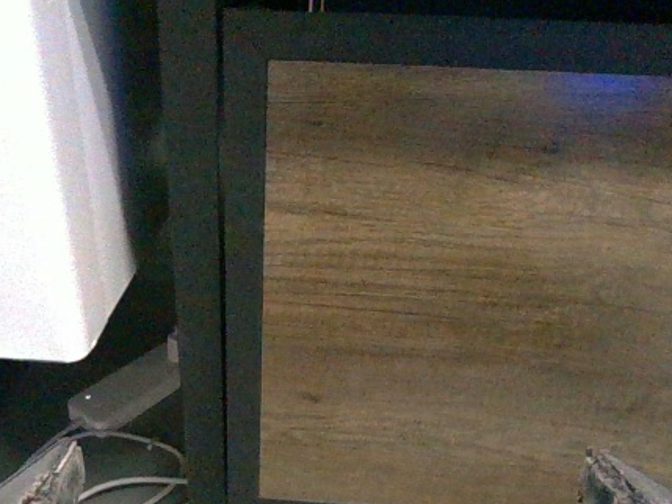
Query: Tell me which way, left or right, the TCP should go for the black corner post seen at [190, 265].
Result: left
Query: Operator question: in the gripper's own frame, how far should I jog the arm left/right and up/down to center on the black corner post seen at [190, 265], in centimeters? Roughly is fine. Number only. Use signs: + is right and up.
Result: (-7, -12)
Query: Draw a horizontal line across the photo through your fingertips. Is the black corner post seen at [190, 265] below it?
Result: no
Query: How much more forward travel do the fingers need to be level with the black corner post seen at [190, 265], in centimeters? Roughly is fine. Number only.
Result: 36
